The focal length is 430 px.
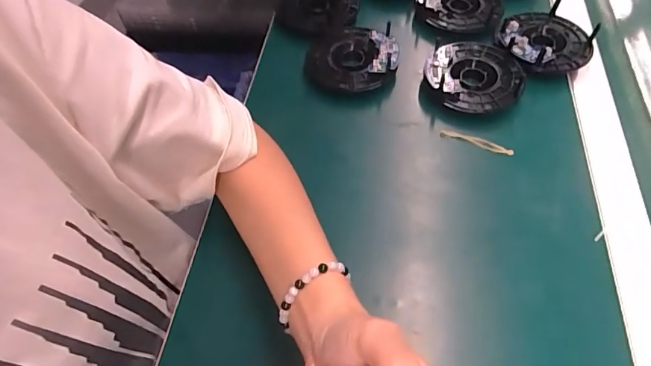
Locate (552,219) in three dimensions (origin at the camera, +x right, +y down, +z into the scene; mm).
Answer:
(198, 32, 376)

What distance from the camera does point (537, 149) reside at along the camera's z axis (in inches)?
16.35

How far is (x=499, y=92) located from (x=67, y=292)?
1.352 ft

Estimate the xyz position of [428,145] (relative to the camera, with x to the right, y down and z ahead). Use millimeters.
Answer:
(103, -38, 430)

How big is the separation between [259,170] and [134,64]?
0.109 m

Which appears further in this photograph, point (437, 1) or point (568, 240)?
point (437, 1)

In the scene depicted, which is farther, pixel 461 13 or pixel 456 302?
pixel 461 13

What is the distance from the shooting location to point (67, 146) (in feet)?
0.710

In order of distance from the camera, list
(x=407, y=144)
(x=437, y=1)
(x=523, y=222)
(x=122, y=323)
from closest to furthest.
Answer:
(x=122, y=323)
(x=523, y=222)
(x=407, y=144)
(x=437, y=1)

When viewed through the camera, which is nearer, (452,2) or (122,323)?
(122,323)

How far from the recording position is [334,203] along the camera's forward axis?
14.80 inches

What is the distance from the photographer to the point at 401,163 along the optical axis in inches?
16.35

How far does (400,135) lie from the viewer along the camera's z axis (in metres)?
0.436

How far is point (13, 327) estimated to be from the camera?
0.624 feet

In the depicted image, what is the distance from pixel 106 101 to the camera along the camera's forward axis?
0.228 meters

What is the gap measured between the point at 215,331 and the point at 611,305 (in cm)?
30.9

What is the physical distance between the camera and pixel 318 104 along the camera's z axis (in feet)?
1.524

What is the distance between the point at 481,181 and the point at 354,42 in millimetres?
216

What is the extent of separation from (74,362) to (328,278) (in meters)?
0.138

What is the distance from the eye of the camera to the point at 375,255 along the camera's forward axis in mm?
355

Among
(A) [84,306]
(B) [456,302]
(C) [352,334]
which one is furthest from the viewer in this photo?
(B) [456,302]

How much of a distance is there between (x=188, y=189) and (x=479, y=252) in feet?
0.799

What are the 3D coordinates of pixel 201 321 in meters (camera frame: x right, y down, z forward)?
(-0.101, 0.113, 0.350)
